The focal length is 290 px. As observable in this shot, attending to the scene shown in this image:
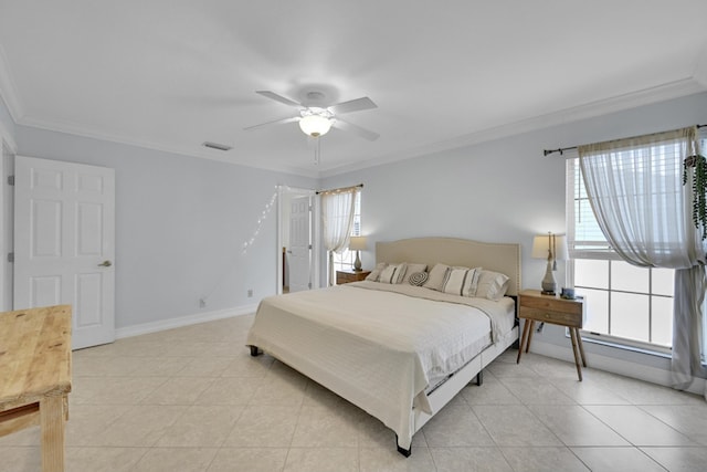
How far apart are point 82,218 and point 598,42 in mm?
4955

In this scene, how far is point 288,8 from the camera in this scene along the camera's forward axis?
1.59 metres

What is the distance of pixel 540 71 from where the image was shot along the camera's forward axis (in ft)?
7.25

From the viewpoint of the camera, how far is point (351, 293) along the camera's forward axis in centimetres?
328

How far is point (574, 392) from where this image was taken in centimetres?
235

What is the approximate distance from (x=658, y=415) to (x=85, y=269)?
5421mm

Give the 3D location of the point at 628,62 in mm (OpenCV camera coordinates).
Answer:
(2001, -1264, 2104)

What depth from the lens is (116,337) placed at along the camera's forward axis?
3.49m

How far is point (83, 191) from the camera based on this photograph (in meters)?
3.24

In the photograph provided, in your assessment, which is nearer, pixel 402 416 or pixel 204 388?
pixel 402 416

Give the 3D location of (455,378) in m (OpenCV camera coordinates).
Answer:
(0.75, 1.04, 2.11)

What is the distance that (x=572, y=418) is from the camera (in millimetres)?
2029

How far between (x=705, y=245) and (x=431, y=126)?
8.39ft

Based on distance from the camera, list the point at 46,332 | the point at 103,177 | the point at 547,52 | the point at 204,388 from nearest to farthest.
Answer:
1. the point at 46,332
2. the point at 547,52
3. the point at 204,388
4. the point at 103,177

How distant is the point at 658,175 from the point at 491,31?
6.65ft

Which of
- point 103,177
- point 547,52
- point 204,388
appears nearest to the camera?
point 547,52

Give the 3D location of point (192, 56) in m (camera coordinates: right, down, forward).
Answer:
(-1.12, -1.25, 2.01)

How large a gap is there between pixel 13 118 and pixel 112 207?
3.73 ft

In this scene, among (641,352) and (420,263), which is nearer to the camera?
(641,352)

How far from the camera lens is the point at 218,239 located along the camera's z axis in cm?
439

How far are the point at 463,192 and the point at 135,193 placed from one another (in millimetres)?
4188

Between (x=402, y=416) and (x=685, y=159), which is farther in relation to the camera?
(x=685, y=159)

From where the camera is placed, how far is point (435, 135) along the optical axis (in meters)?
3.65
